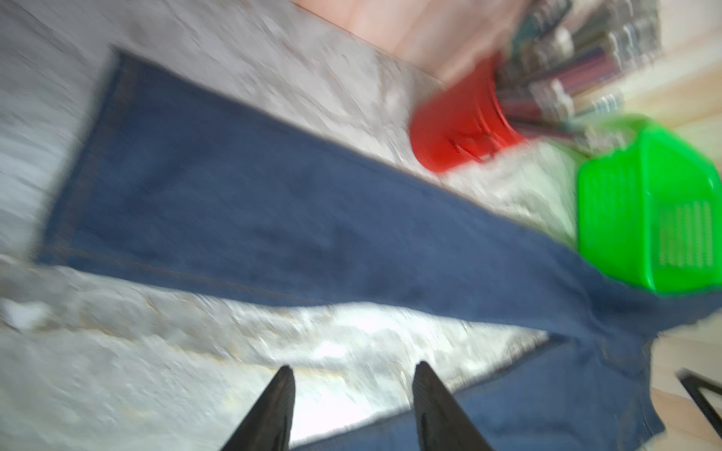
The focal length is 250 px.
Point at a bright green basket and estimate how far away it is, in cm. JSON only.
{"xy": [650, 190], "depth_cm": 36.9}
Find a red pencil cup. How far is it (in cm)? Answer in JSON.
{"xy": [460, 130], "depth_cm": 25.1}
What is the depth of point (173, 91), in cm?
21.5
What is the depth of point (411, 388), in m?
0.30
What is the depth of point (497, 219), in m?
0.38
